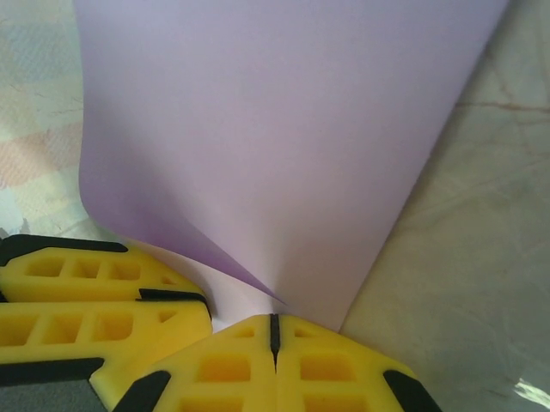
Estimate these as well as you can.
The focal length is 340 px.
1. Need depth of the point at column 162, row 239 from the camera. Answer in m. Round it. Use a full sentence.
Measured from the camera, the point at column 162, row 239 is 0.12 metres away.
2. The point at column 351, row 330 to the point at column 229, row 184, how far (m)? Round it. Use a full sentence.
The distance from the point at column 351, row 330 to the point at column 229, row 184 is 0.04 metres.
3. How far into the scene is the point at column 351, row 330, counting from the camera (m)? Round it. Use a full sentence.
The point at column 351, row 330 appears at a camera distance of 0.08 metres.
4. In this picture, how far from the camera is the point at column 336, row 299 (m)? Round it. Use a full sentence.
Relative to the camera, the point at column 336, row 299 sits at a depth of 0.08 metres.
